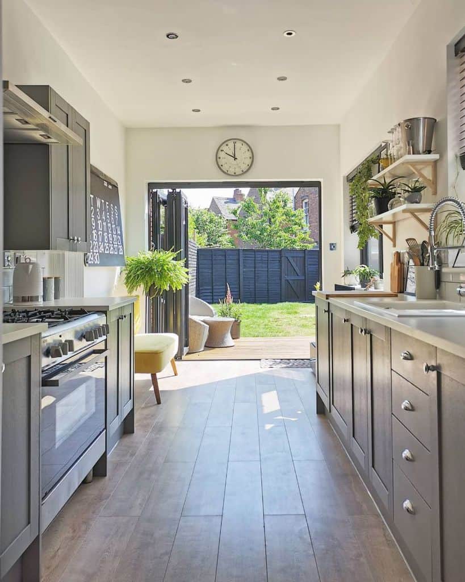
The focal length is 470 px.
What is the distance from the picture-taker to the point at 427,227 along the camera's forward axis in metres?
2.94

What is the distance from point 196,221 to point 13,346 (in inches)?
358

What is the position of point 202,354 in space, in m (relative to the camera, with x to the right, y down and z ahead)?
(-0.38, 0.82, 6.16)

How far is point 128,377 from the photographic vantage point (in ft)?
10.4

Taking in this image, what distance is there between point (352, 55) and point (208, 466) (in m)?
3.38

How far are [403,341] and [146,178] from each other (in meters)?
4.69

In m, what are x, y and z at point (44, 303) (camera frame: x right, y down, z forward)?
(-1.12, 0.08, 2.81)

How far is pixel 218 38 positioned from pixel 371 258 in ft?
8.58

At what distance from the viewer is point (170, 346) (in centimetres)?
409

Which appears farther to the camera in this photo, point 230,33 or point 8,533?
point 230,33

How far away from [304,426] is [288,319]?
5480 mm

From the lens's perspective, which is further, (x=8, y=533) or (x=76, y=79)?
(x=76, y=79)

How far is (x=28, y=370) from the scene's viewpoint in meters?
1.61

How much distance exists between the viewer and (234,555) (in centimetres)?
178

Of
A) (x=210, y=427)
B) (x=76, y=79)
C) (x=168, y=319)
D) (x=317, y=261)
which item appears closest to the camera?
(x=210, y=427)

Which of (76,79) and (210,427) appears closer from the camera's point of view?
(210,427)

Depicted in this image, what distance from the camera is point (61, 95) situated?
3.75m

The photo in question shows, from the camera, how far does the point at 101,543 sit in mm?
1875

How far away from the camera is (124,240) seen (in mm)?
5699

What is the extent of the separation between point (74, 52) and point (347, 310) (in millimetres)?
3039

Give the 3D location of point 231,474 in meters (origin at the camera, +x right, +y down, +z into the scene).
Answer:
(-0.01, 0.97, 2.51)

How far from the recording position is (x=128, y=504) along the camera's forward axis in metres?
2.20

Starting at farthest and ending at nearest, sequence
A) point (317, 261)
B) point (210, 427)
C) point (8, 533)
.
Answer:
point (317, 261) > point (210, 427) > point (8, 533)
